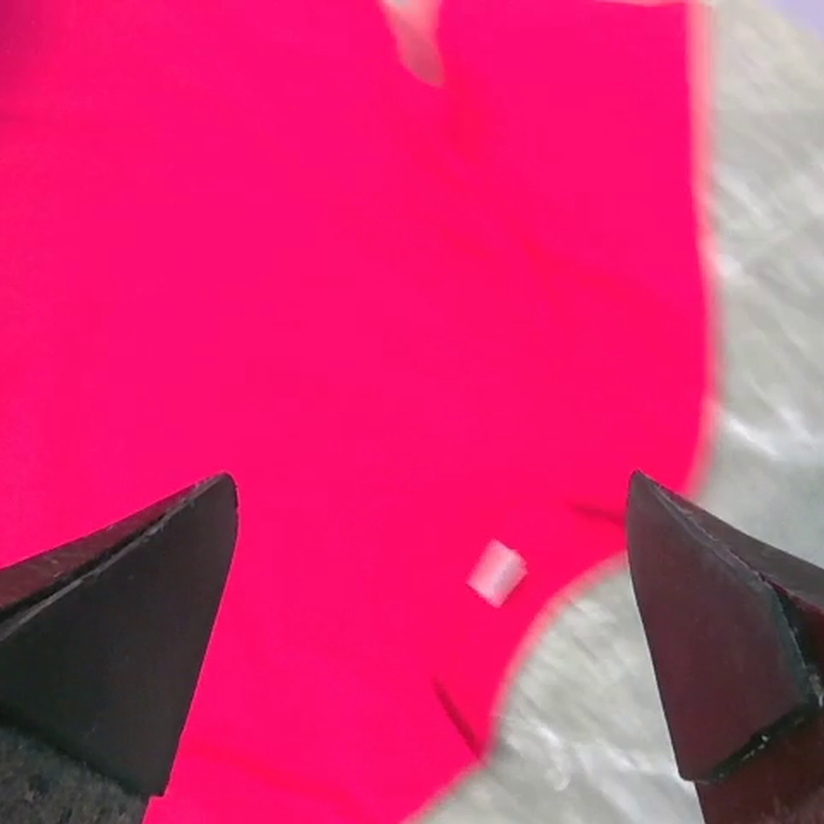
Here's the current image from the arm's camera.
If the robot picked up the red t-shirt at (199,241), which horizontal direction would it need to carry it to reach the white label?
Answer: Right
Vertically in the frame, which direction is the white label from the red t-shirt at (199,241): down or up?
Answer: Down
Can you tell me whether moving the gripper 500 mm forward would bring its fingertips beyond the red t-shirt at (199,241)?
Answer: Yes
